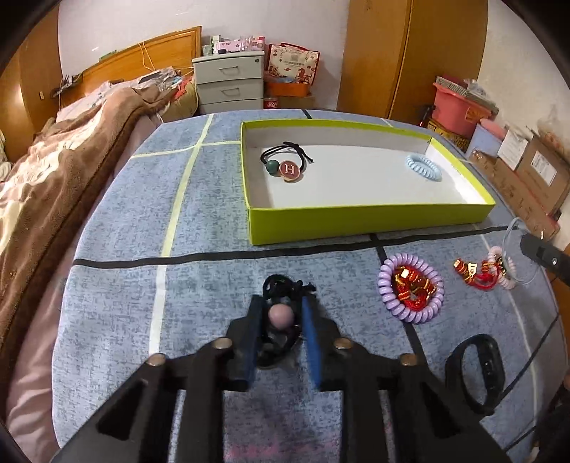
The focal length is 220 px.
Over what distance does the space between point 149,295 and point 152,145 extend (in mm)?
229

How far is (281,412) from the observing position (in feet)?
0.29

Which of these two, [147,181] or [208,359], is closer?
[208,359]

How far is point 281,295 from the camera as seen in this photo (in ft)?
0.40

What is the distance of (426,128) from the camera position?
0.83 meters

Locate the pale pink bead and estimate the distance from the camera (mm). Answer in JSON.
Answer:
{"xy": [279, 313], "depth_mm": 108}

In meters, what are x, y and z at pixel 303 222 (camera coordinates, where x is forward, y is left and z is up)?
(0.134, -0.013, 0.014)

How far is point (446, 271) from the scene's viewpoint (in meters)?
0.14

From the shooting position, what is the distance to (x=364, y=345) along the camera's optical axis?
0.11m

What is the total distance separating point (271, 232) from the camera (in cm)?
13.8

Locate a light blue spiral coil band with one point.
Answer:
[424,167]

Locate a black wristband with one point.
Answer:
(473,374)

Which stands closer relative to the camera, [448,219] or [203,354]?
[203,354]

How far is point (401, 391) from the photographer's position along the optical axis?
0.171ft

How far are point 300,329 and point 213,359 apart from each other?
0.188 feet

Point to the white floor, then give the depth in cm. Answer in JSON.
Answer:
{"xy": [356, 179], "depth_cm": 20.0}

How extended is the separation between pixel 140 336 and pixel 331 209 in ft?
0.46

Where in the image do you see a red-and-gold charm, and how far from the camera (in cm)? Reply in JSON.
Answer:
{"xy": [409, 292], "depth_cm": 12.0}

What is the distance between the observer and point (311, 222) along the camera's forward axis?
0.14 metres

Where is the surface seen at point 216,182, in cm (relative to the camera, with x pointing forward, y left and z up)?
(19.1, 6.1, 5.8)

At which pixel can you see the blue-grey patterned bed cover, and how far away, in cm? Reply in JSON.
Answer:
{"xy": [199, 306], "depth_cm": 12.0}

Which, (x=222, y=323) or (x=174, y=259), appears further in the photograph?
(x=174, y=259)

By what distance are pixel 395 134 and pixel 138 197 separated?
31.7 centimetres
